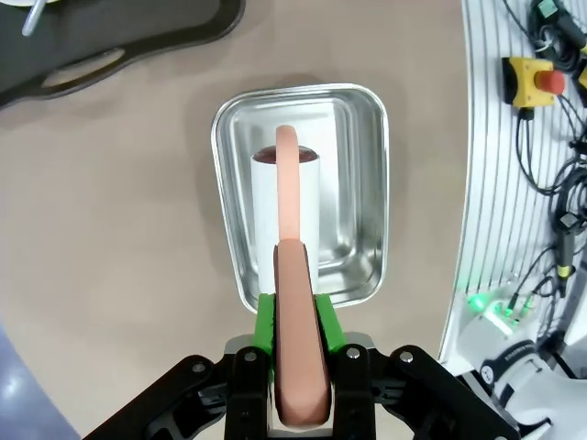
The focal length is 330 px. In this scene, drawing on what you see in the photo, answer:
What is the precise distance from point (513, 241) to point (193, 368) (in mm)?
658

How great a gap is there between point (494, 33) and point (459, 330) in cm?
56.9

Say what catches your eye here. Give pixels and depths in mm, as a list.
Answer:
- small steel pan [367, 183]: 282 mm
- stop button [537, 77]: 370 mm
- cleaning roller [286, 206]: 169 mm

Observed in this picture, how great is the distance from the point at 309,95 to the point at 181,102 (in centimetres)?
10.8

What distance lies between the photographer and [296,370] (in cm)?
10.1

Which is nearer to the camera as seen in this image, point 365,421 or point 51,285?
point 365,421

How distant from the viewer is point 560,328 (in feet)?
2.402

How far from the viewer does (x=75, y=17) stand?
206mm

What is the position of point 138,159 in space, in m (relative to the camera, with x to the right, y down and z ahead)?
(-0.137, -0.058, 0.269)

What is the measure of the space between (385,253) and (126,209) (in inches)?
9.32

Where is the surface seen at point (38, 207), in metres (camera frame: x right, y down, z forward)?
(-0.257, -0.018, 0.268)

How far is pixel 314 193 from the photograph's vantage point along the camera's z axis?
207mm

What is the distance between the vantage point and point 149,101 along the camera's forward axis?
252 millimetres

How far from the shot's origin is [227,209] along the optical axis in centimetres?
23.9

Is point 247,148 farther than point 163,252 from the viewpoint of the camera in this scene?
No

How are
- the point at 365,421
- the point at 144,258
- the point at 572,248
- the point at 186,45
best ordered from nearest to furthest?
the point at 365,421
the point at 186,45
the point at 144,258
the point at 572,248

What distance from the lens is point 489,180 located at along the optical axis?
498 millimetres

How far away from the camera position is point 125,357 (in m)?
0.350
